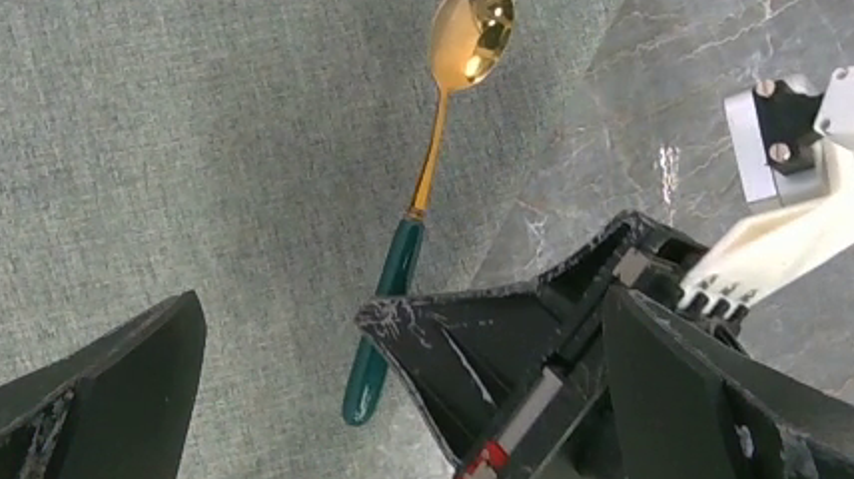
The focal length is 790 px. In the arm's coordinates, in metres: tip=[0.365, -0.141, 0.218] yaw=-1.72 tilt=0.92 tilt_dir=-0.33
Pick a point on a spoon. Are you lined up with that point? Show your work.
Spoon: pixel (471, 0)
Going straight down, the gripper lands at: (300, 262)
Gap right in the picture: about 0.058 m
Gap up in the picture: about 0.101 m
Picture right, in the arm's axes = (cos(yaw), sin(yaw)) = (cos(-1.72), sin(-1.72)) = (-0.149, -0.989)
Picture up, in the arm's axes = (-sin(yaw), cos(yaw)) = (0.989, -0.149)
Move = gap right * picture right + gap up * picture up = 0.058 * (-0.149, -0.989) + 0.101 * (0.989, -0.149) = (0.091, -0.072) m
Target = tip + move = (0.365, -0.141) + (0.091, -0.072) = (0.456, -0.213) m
Distance to move = sqrt(0.091^2 + (-0.072)^2) = 0.116 m
Lined up (within 0.02 m)? 0.116 >= 0.02, so no
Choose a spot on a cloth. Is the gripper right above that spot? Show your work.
Cloth: pixel (116, 20)
Going straight down, the gripper lands at: (300, 262)
Gap right in the picture: about -0.077 m
Gap up in the picture: about 0.102 m
Picture right, in the arm's axes = (cos(yaw), sin(yaw)) = (cos(-1.72), sin(-1.72)) = (-0.149, -0.989)
Picture up, in the arm's axes = (-sin(yaw), cos(yaw)) = (0.989, -0.149)
Move = gap right * picture right + gap up * picture up = -0.077 * (-0.149, -0.989) + 0.102 * (0.989, -0.149) = (0.112, 0.061) m
Target = tip + move = (0.365, -0.141) + (0.112, 0.061) = (0.477, -0.080) m
Distance to move = sqrt(0.112^2 + 0.061^2) = 0.128 m
Lined up (within 0.02 m)? 0.128 >= 0.02, so no
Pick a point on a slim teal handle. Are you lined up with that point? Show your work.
Slim teal handle: pixel (366, 380)
Going straight down, the gripper lands at: (300, 262)
Gap right in the picture: about 0.024 m
Gap up in the picture: about -0.048 m
Picture right, in the arm's axes = (cos(yaw), sin(yaw)) = (cos(-1.72), sin(-1.72)) = (-0.149, -0.989)
Picture up, in the arm's axes = (-sin(yaw), cos(yaw)) = (0.989, -0.149)
Move = gap right * picture right + gap up * picture up = 0.024 * (-0.149, -0.989) + (-0.048) * (0.989, -0.149) = (-0.051, -0.017) m
Target = tip + move = (0.365, -0.141) + (-0.051, -0.017) = (0.314, -0.158) m
Distance to move = sqrt((-0.051)^2 + (-0.017)^2) = 0.054 m
Lined up (within 0.02 m)? 0.054 >= 0.02, so no
